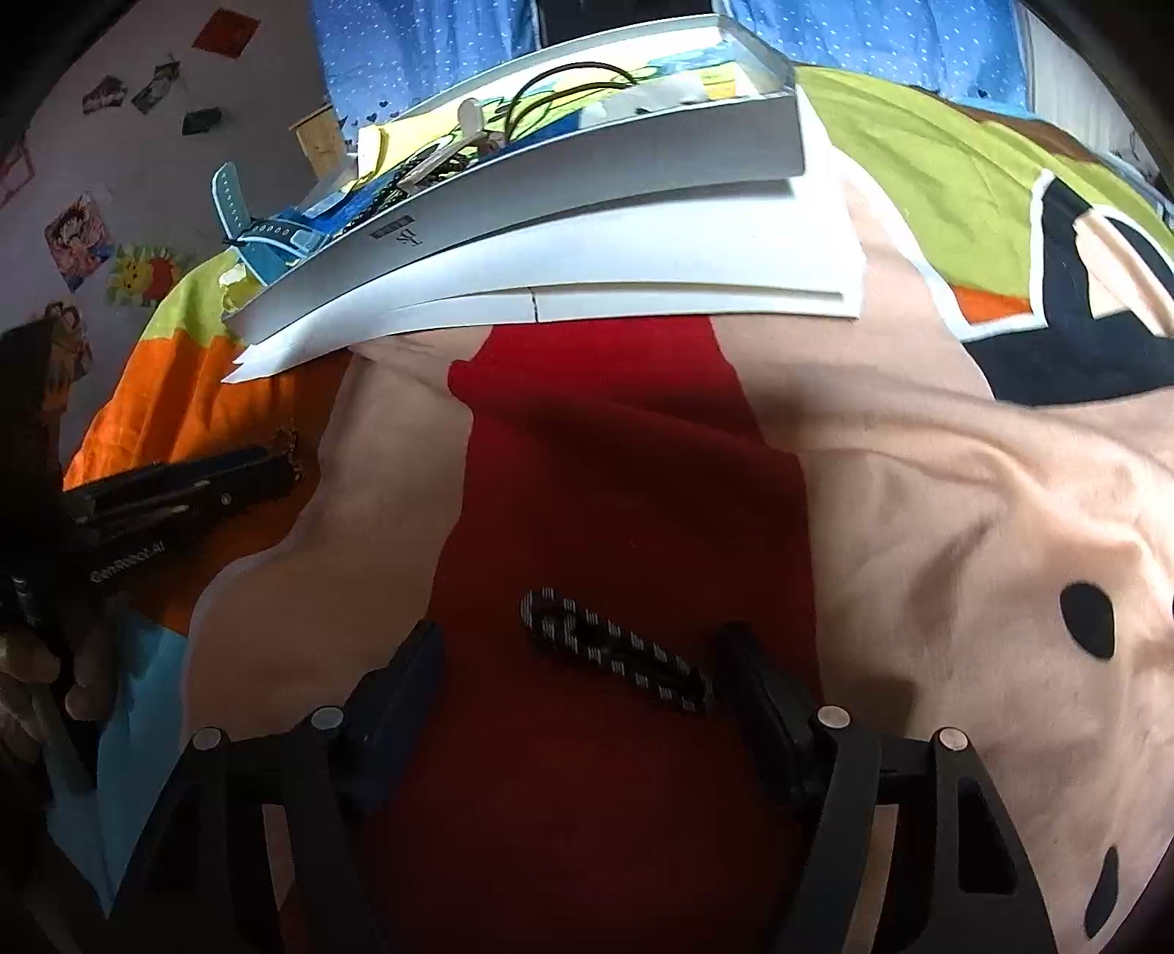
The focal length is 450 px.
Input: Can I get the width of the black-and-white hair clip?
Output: 0.5 inches.
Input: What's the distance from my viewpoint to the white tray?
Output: 5.2 inches.
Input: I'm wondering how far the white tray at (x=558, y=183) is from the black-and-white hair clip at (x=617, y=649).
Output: 6.2 inches.
